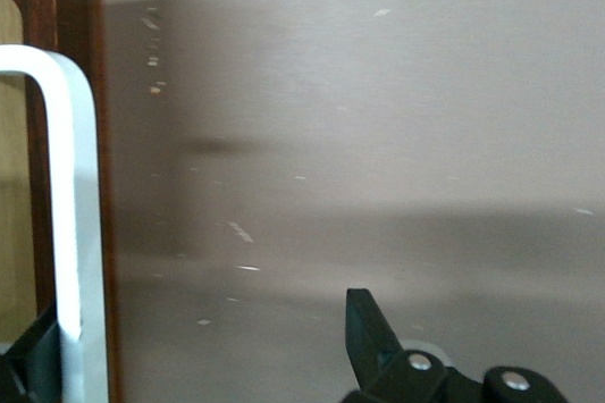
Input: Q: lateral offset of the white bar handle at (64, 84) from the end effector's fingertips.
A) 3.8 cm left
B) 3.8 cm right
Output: A) 3.8 cm left
